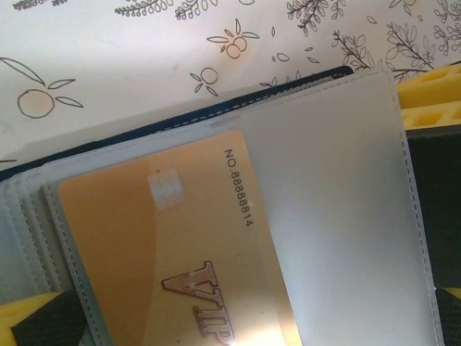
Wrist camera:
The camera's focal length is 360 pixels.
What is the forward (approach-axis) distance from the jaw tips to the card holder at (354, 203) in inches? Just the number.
0.7
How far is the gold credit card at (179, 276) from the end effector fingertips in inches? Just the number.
0.8
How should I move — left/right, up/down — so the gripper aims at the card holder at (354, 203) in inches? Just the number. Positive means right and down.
1.1, -0.8
